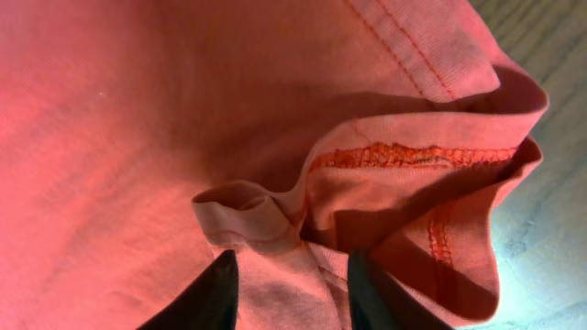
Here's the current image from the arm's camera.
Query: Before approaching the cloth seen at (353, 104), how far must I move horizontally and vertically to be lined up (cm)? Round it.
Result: right: 2 cm, up: 5 cm
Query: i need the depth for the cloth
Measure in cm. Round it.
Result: 10 cm
